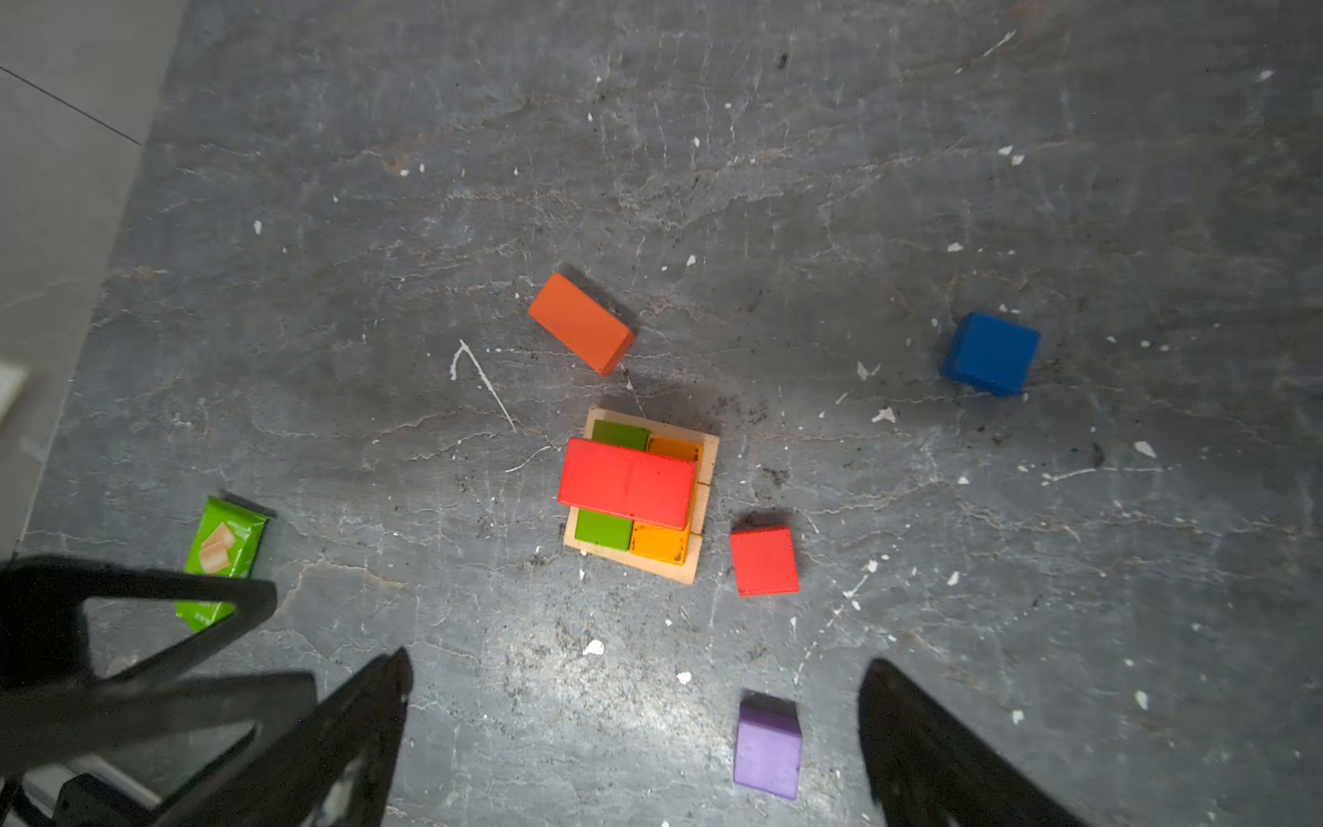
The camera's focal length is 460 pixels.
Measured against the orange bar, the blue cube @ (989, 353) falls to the right in the image.
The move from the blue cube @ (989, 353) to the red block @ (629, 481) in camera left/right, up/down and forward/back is 17.2 cm to the left, 5.5 cm down and 1.2 cm back.
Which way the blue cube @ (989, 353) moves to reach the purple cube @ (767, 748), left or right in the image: left.
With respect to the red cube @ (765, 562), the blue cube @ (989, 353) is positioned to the right in the frame.
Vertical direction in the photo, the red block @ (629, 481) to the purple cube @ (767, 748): down.
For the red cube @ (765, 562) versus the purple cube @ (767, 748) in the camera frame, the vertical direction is up.
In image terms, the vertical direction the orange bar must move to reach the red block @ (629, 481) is down.
